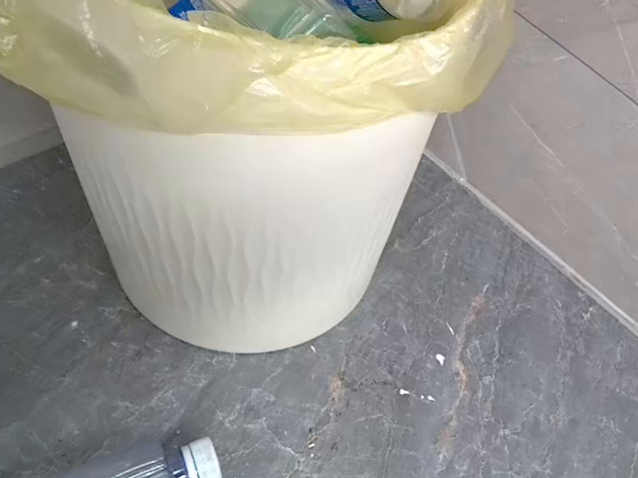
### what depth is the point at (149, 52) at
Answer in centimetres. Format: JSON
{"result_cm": 26}

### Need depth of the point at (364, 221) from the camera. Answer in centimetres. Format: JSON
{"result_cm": 40}

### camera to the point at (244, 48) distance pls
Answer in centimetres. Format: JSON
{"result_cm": 26}

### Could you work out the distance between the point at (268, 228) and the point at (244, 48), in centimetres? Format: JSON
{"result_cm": 13}

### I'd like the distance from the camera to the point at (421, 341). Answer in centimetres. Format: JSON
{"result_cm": 52}

